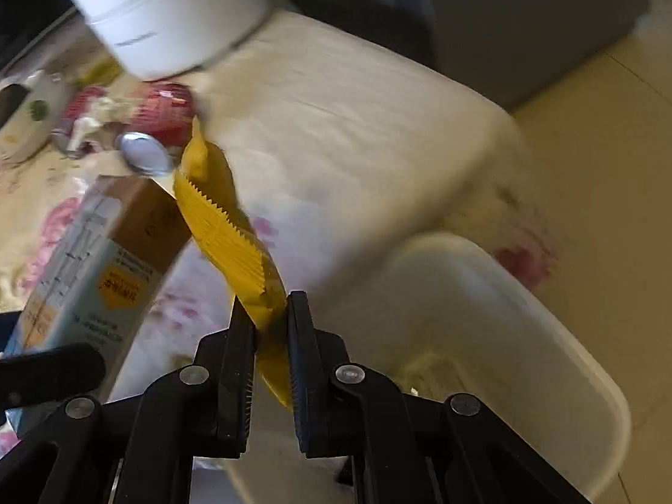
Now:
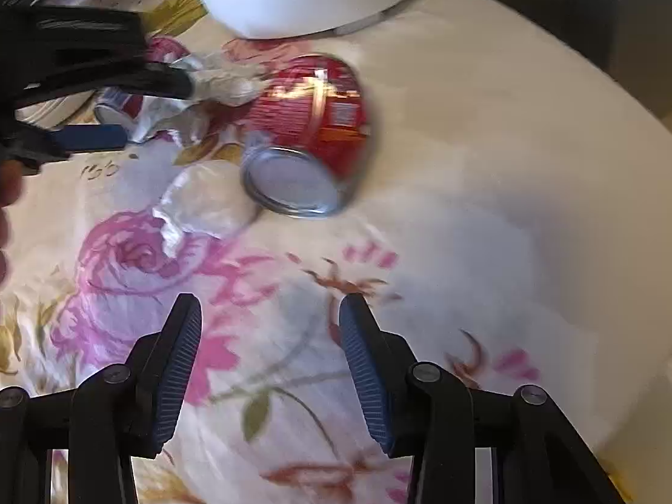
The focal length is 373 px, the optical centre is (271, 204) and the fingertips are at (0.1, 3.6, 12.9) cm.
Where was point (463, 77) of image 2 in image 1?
[268, 78]
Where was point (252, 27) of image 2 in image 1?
[147, 73]
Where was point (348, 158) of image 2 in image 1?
[176, 136]
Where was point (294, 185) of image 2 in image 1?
[148, 157]
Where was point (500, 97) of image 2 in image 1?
[287, 84]
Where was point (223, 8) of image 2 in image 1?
[129, 63]
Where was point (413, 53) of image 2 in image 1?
[242, 71]
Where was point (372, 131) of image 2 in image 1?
[200, 121]
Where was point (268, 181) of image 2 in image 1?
[135, 157]
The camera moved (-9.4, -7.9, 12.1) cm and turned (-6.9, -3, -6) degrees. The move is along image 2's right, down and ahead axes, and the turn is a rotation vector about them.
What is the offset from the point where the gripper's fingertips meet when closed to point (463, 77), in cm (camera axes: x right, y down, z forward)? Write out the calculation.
Match in image 1: (268, 78)
Lens distortion: too large to triangulate
Depth ≈ 20.7 cm
Right of the camera ≈ 12.4 cm
Down from the camera ≈ -8.2 cm
From the fingertips = (right, down, depth) - fingertips = (12.4, -8.2, 20.7) - (0.1, 3.6, 12.9) = (12.3, -11.8, 7.8) cm
Would the fingertips close on that exact spot? no
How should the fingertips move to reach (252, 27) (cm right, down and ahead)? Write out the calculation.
Match in image 1: (147, 73)
Lens distortion: too large to triangulate
Depth ≈ 27.6 cm
Right of the camera ≈ -1.6 cm
Down from the camera ≈ -14.3 cm
From the fingertips = (right, down, depth) - fingertips = (-1.6, -14.3, 27.6) - (0.1, 3.6, 12.9) = (-1.7, -17.9, 14.7) cm
Would the fingertips close on that exact spot? no
